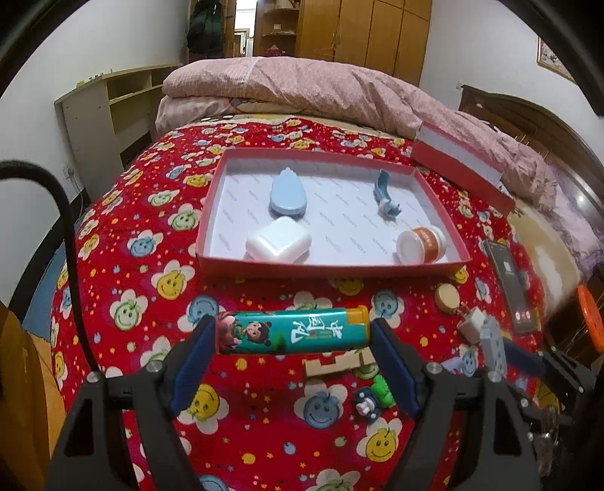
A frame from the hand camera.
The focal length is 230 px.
**Which of the spot at pixel x=360, y=301 and the spot at pixel x=164, y=121 is the camera farther from?
A) the spot at pixel x=164, y=121
B) the spot at pixel x=360, y=301**
A)

**Which of the spot at pixel x=343, y=169 and the spot at pixel x=147, y=138 is the camera farther from?
A) the spot at pixel x=147, y=138
B) the spot at pixel x=343, y=169**
A)

**Which of the spot at pixel x=159, y=237 and the spot at pixel x=352, y=441 is the camera farther from?
A) the spot at pixel x=352, y=441
B) the spot at pixel x=159, y=237**
B)

**What's the camera depth reading for the spot at pixel x=131, y=319?
A) 77 millimetres
B) 334 millimetres
C) 160 millimetres
D) 694 millimetres**
C)

**How far does the spot at pixel x=164, y=121 sit from the spot at pixel x=360, y=301?
A) 472 millimetres
B) 273 millimetres
C) 158 millimetres
D) 817 millimetres**
D)

**What's the length of the vector from the spot at pixel x=159, y=237 to the spot at pixel x=343, y=169?
A) 122 millimetres
B) 174 millimetres
C) 249 millimetres**
C)

